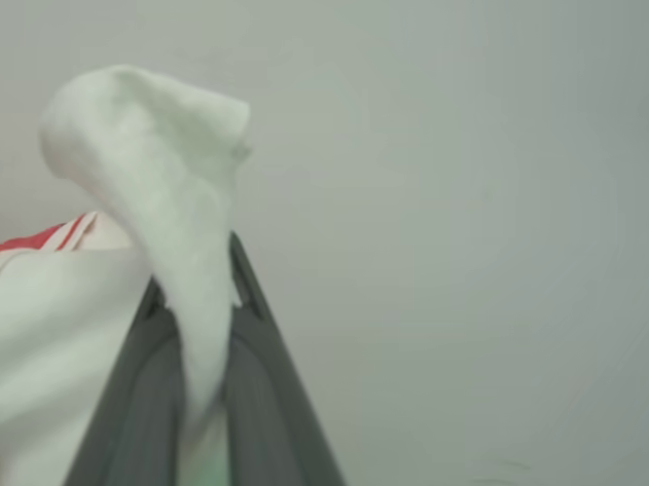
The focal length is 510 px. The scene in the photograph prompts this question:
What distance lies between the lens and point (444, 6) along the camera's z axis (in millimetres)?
298

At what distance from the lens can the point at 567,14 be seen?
313mm

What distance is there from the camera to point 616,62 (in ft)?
1.059

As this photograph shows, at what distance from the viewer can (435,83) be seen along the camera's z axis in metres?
0.308

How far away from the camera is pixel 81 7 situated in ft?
0.855

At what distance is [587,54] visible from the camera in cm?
31.9
